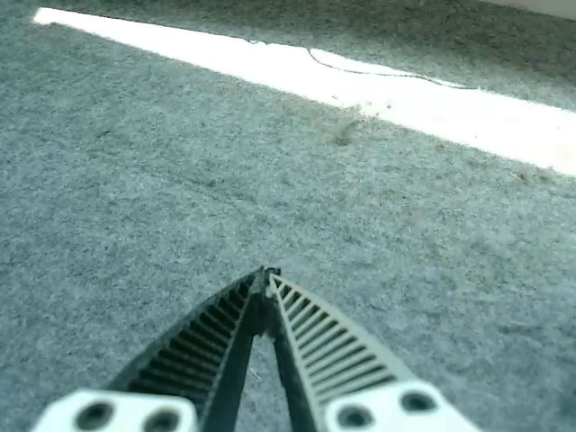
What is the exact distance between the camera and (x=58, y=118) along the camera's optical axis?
286 mm

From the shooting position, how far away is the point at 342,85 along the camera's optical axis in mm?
312

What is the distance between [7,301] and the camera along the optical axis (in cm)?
21.1

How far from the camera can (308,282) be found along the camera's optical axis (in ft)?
0.72

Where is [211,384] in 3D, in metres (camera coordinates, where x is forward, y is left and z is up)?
(0.085, 0.016, -0.035)

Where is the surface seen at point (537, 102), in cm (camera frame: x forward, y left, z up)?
(30.6, -18.8, 8.5)

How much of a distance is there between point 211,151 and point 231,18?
0.519ft

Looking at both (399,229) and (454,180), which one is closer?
(399,229)

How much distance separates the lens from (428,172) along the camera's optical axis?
0.27 metres

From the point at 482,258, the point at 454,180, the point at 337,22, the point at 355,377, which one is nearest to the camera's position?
the point at 355,377

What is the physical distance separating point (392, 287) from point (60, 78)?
28.6 cm

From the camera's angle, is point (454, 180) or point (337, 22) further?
point (337, 22)

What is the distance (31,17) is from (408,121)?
13.27 inches

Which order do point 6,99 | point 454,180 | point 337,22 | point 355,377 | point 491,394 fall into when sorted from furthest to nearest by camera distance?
1. point 337,22
2. point 6,99
3. point 454,180
4. point 491,394
5. point 355,377

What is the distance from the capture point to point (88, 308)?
210 mm

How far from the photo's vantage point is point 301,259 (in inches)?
8.95

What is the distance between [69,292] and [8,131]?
0.458ft

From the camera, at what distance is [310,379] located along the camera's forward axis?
8.4cm

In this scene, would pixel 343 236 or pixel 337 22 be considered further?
pixel 337 22

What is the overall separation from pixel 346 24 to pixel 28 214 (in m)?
0.29

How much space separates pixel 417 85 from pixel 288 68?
0.10m

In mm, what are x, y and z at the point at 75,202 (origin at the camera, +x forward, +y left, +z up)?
(247, 129, 8)

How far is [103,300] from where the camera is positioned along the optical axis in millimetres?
213
